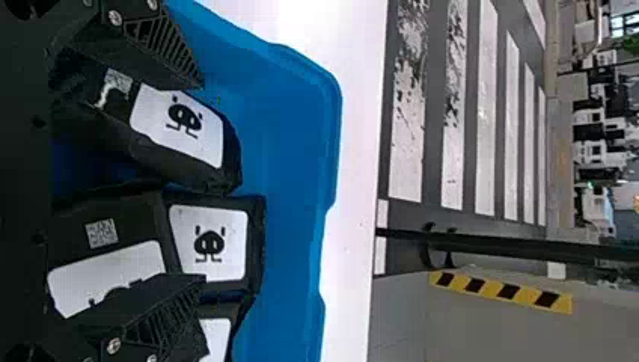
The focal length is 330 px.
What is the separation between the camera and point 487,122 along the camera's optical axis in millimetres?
3304

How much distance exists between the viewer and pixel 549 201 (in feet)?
18.342

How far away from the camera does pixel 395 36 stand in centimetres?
204.0

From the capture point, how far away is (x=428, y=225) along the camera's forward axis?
90.90 inches

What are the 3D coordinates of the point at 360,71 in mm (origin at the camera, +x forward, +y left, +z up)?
(453, -51, 150)

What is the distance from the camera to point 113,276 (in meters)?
0.194

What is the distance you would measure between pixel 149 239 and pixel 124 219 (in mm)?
20

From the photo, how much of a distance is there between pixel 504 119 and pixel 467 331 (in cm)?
264.2

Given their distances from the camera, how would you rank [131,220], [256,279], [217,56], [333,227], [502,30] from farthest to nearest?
[502,30] → [333,227] → [256,279] → [217,56] → [131,220]

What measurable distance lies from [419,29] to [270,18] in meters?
2.245

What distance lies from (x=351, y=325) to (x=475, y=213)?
2.923 m

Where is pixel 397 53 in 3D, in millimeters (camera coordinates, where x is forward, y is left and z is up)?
(2046, -459, 791)

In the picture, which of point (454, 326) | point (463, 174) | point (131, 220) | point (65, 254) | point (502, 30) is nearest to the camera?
point (65, 254)

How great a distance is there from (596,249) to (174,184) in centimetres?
129.1

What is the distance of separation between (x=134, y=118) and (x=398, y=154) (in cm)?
192.4

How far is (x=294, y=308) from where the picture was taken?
11.21 inches

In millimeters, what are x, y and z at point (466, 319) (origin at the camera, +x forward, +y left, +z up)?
(2060, -903, -883)

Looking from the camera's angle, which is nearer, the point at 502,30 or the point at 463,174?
the point at 463,174

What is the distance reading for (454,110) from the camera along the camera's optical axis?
268.8cm

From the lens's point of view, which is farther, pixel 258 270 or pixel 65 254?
pixel 258 270

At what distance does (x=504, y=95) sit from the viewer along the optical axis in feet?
12.382

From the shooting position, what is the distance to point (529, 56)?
15.676 ft

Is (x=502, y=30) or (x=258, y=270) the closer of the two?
(x=258, y=270)
